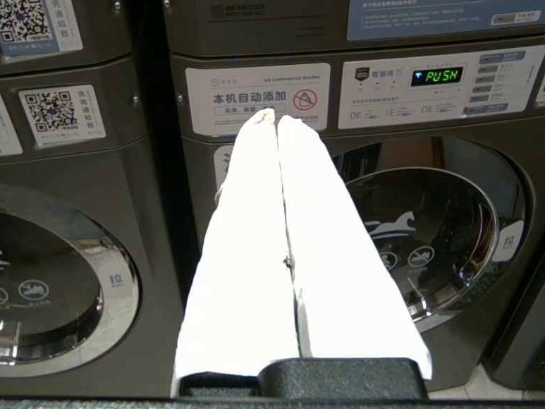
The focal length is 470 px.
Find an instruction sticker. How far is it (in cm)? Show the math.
Position in the image: (231, 92)
Edges: (189, 102), (328, 96)
Span in the image = √((328 − 189)² + (102 − 96)²) = 139 px
Actual span ≈ 19.1 cm
Distance = focal length × actual span ÷ span in the image = 470 × 19.1 ÷ 139 = 64.6 cm
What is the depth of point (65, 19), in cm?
56.1
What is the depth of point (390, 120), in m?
0.663
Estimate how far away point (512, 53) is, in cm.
61.4
